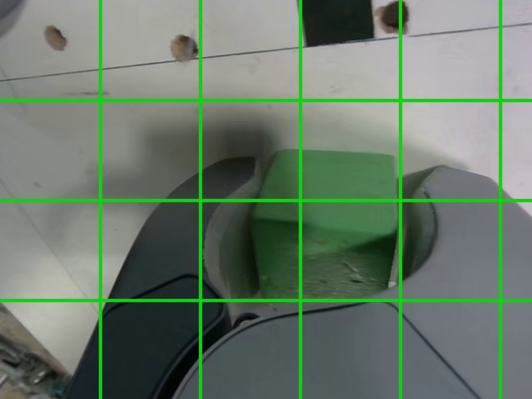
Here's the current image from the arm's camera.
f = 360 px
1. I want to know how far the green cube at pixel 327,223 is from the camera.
Around 10.2 cm.
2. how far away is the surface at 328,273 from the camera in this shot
Around 11.0 cm.
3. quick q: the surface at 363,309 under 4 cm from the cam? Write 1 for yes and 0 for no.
0
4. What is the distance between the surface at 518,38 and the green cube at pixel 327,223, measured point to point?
Around 7.0 cm.
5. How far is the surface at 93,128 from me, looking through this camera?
Around 15.2 cm.
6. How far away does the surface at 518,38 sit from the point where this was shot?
Around 9.4 cm.
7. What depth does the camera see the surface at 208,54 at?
Around 11.9 cm.
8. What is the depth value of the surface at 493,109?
Around 10.7 cm.
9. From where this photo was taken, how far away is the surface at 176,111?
Around 13.6 cm.
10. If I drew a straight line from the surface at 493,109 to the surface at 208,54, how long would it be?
Around 9.1 cm.
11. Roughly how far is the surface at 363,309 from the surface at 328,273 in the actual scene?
Around 5.0 cm.
